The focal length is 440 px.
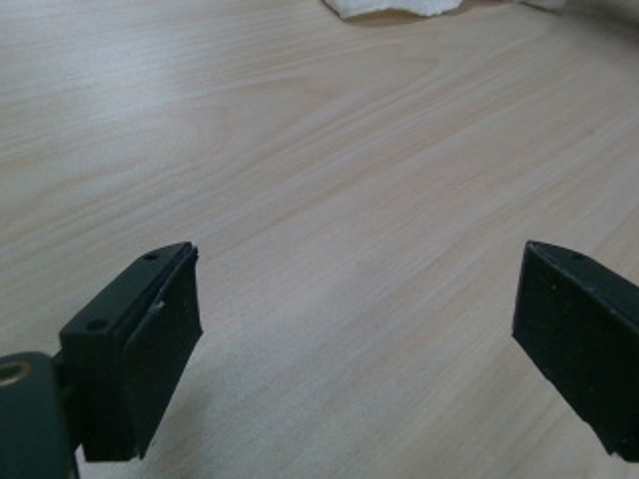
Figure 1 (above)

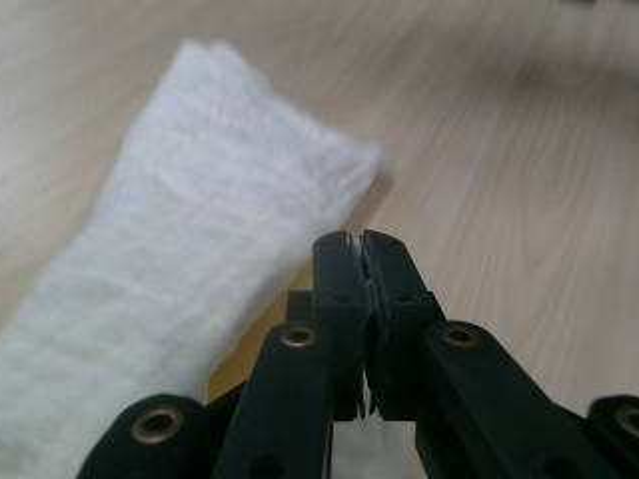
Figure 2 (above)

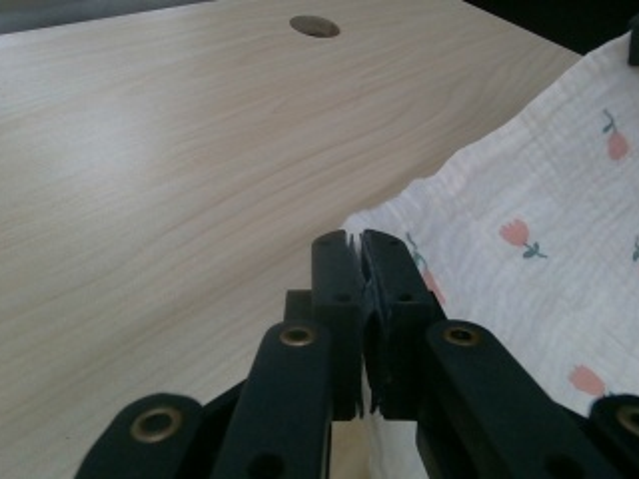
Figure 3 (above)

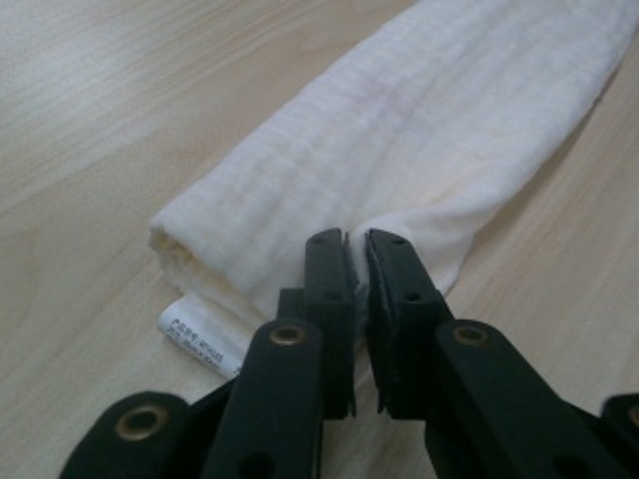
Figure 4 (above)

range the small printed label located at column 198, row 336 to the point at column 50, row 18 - 154mm
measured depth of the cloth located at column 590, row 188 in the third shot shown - 244mm
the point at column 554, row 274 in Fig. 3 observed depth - 224mm
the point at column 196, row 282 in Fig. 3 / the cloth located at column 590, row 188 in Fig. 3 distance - 219mm
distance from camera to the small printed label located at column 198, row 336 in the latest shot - 97mm
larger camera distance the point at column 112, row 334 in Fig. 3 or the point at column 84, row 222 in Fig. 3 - the point at column 84, row 222 in Fig. 3
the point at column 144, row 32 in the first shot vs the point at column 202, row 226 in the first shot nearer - the point at column 202, row 226 in the first shot
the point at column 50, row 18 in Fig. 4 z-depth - 170mm
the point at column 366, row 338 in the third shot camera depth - 88mm
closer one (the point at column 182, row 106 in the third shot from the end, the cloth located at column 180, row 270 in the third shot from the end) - the cloth located at column 180, row 270 in the third shot from the end
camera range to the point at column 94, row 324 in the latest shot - 110mm
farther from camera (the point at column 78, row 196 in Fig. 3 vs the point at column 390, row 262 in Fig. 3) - the point at column 78, row 196 in Fig. 3
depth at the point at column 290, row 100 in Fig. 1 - 205mm
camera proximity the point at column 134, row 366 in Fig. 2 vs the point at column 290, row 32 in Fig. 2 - the point at column 134, row 366 in Fig. 2
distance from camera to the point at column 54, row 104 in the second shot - 226mm
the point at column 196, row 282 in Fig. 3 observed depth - 199mm
